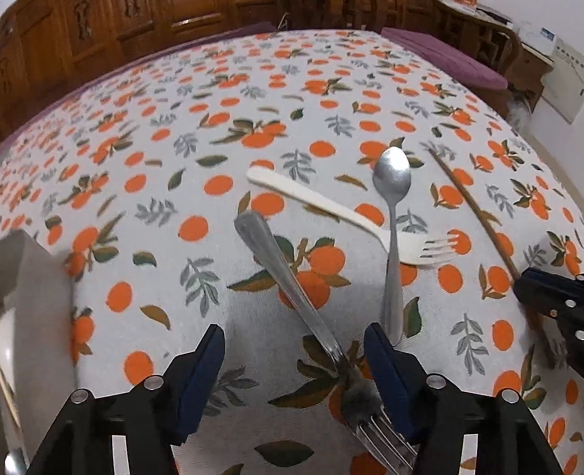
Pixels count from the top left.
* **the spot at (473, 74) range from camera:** 640 millimetres
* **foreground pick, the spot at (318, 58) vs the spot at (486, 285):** The spot at (486, 285)
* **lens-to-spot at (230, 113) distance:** 252 millimetres
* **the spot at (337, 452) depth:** 99 millimetres
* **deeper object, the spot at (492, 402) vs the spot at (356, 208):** The spot at (356, 208)
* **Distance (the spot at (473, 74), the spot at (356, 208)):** 905 millimetres
